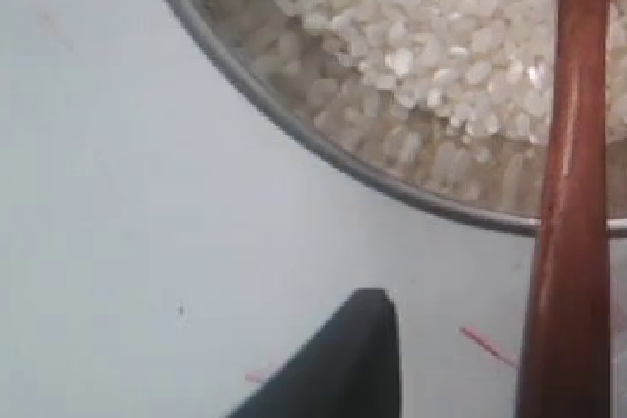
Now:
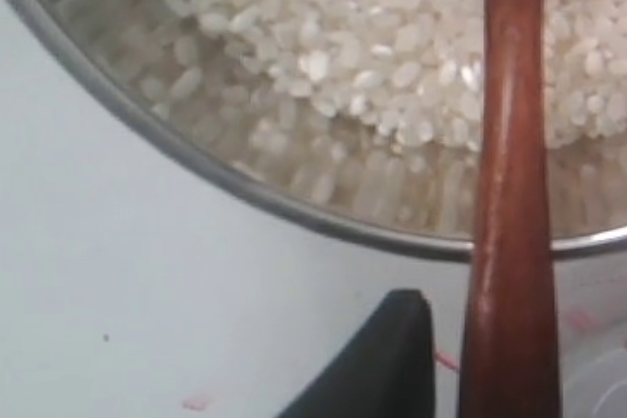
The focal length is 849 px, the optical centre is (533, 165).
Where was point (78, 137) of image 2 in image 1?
[171, 123]
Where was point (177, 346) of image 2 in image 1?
[245, 319]
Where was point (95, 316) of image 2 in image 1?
[174, 289]
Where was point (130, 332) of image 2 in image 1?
[204, 304]
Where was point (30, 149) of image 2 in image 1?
[127, 132]
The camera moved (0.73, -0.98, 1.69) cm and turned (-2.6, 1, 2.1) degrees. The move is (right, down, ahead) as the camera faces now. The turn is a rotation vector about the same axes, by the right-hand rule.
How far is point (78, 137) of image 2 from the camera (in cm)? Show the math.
In image 1: (171, 123)
Lens distortion: small
Without the rotation = (171, 123) rotated by (2.6, -1, -2.1) degrees = (150, 98)
Disparity in x = 150 - 78 = 72 px
Pixels from centre = 150 - 533 = -383 px
Depth = (focal length × move right - pixels from centre × move ahead) / disparity = (849 × 0.73 - (-383) × 1.69) / 72 = (619.77 - (-647.27)) / 72 = 1267.04 / 72 = 17.6 cm
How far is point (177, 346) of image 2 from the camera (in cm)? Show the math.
In image 1: (245, 319)
Lens distortion: small
Without the rotation = (245, 319) rotated by (2.6, -1, -2.1) degrees = (236, 291)
Disparity in x = 236 - 177 = 59 px
Pixels from centre = 236 - 533 = -297 px
Depth = (focal length × move right - pixels from centre × move ahead) / disparity = (849 × 0.73 - (-297) × 1.69) / 59 = (619.77 - (-501.93)) / 59 = 1121.7 / 59 = 19.0 cm
